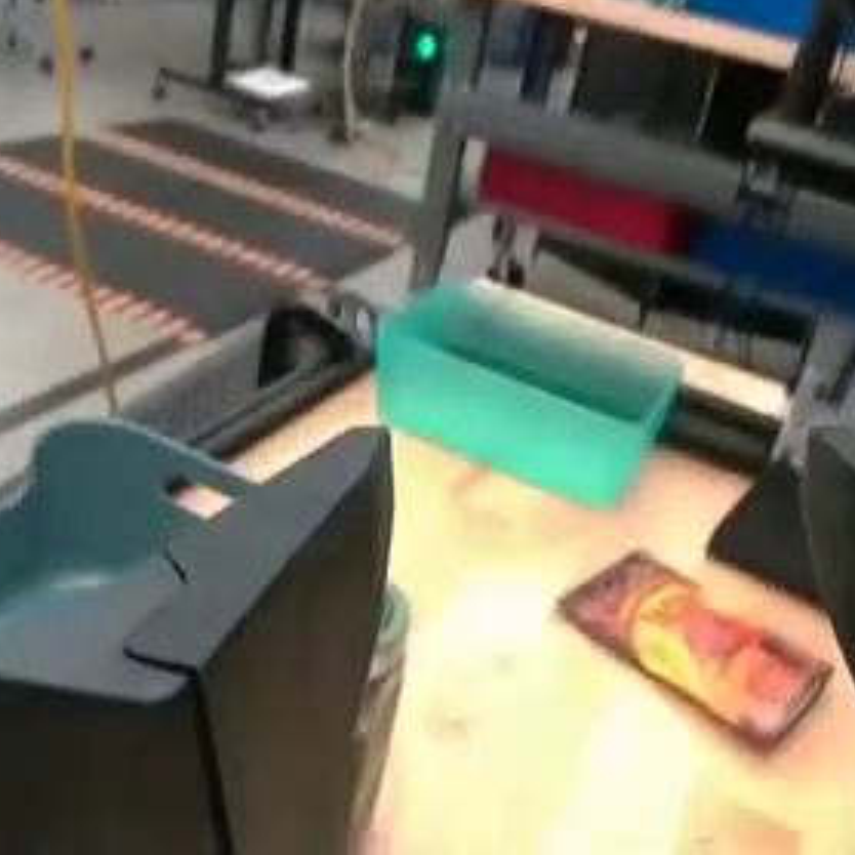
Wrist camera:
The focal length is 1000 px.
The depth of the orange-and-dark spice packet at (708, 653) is 50 centimeters.
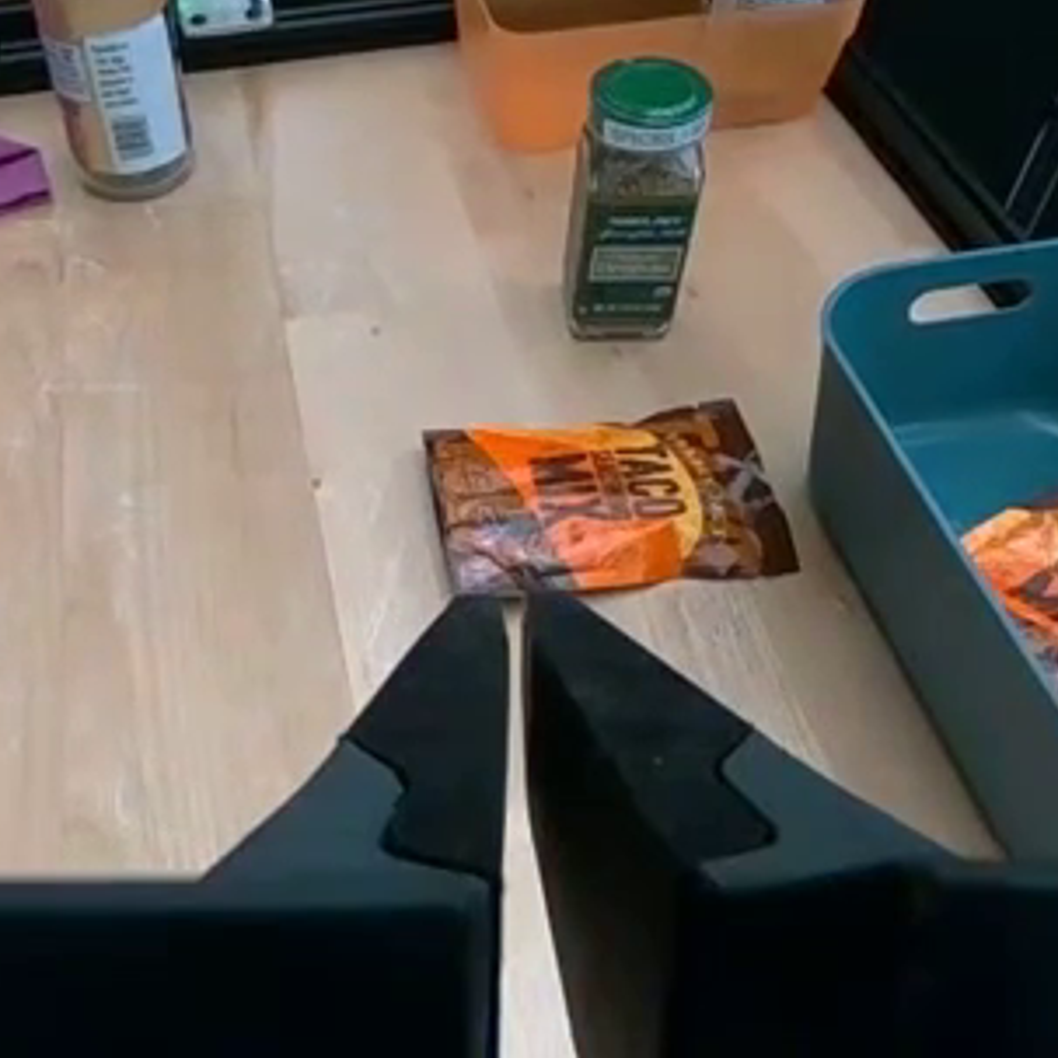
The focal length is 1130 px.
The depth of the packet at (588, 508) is 40 centimeters.
